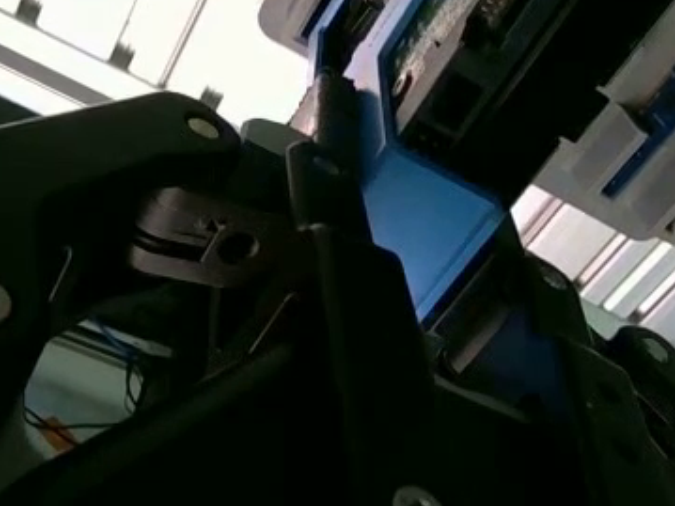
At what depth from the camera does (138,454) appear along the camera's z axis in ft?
0.216

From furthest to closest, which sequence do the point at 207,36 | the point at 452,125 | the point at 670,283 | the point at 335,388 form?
the point at 670,283 → the point at 207,36 → the point at 452,125 → the point at 335,388

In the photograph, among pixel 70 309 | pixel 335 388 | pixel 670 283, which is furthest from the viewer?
pixel 670 283

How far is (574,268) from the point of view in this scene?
361 mm

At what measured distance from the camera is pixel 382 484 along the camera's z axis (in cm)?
6.6

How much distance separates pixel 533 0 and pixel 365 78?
4.8cm

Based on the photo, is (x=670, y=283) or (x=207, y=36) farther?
(x=670, y=283)

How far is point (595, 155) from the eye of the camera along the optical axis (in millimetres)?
305

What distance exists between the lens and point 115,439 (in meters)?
0.067

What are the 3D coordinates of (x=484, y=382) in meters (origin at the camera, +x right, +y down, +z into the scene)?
(0.023, 0.020, 0.117)

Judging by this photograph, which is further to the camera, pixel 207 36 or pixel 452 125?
pixel 207 36

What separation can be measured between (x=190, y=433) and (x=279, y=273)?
32 millimetres

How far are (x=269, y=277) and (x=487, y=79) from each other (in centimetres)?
4.7

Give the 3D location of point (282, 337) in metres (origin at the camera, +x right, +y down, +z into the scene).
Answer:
(-0.007, 0.010, 0.090)

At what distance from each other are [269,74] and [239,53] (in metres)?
0.015

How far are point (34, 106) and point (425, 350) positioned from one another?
0.277 meters

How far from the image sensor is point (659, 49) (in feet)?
0.948

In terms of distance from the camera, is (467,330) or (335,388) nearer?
(335,388)

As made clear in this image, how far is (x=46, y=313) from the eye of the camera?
0.074 m

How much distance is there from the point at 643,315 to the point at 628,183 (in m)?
0.109

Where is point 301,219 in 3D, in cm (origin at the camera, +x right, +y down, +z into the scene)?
(-0.5, -0.5, 10.1)

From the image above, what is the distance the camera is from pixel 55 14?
292mm

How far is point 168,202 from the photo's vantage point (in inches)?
4.02
